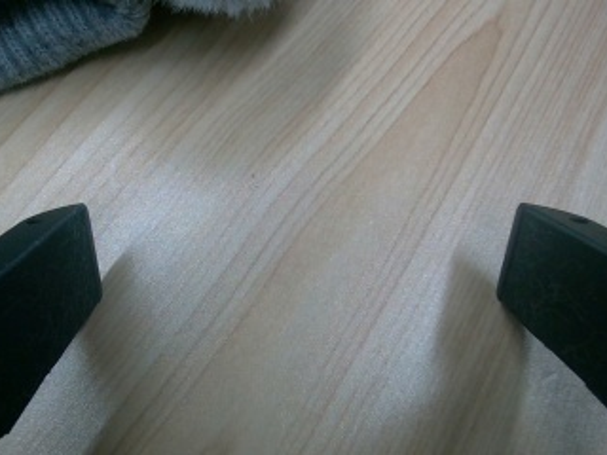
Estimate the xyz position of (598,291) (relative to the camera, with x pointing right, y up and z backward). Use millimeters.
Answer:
(46, -10, -68)

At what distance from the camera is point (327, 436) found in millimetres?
86

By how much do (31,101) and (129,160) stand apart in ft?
0.119

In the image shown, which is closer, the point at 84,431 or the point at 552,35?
the point at 84,431

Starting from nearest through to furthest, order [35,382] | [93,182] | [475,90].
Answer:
[35,382] < [93,182] < [475,90]

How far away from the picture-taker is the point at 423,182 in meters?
0.110

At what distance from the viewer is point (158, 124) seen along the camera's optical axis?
0.111 meters

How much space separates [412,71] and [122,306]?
0.340 feet

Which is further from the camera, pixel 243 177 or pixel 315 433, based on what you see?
pixel 243 177

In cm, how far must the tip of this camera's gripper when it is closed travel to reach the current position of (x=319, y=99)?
3.9

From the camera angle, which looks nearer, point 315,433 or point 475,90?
point 315,433

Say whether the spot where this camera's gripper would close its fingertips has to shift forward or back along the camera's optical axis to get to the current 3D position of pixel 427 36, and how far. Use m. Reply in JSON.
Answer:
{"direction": "forward", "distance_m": 0.019}

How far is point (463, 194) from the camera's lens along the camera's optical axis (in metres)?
0.110

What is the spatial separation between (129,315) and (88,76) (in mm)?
72

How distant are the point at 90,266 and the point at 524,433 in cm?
9.6

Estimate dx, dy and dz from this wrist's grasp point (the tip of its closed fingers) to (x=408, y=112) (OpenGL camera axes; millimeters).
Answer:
(28, 34, -7)

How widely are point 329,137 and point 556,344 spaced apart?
70 mm

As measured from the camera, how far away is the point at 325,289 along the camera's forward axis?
0.097 metres

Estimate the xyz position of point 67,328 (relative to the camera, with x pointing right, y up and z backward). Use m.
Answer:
(-0.042, -0.018, -0.069)

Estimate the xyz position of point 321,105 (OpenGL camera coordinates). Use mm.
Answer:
(5, 35, -117)

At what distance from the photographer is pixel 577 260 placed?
71 millimetres

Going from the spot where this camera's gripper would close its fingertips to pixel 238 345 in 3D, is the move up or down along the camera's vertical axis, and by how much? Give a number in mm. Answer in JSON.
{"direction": "down", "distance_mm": 24}

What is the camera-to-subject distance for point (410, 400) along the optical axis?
0.090 meters

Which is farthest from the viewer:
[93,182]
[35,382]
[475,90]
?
[475,90]

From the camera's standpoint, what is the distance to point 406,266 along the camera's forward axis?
0.101 meters

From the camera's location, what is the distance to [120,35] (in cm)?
11.1
